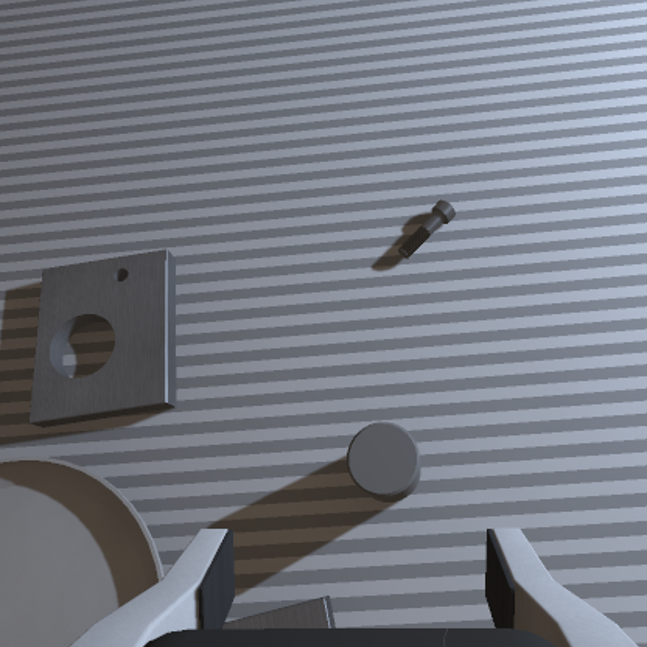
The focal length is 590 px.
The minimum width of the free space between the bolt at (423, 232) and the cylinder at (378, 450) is 9.6 centimetres.
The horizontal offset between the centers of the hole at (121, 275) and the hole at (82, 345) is 4.3 centimetres.
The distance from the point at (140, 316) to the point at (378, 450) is 15.3 centimetres.
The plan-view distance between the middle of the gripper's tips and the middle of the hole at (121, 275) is 20.4 centimetres.
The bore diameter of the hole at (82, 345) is 3.6 centimetres.
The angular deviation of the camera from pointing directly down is 23°.
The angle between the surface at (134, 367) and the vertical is 90°.
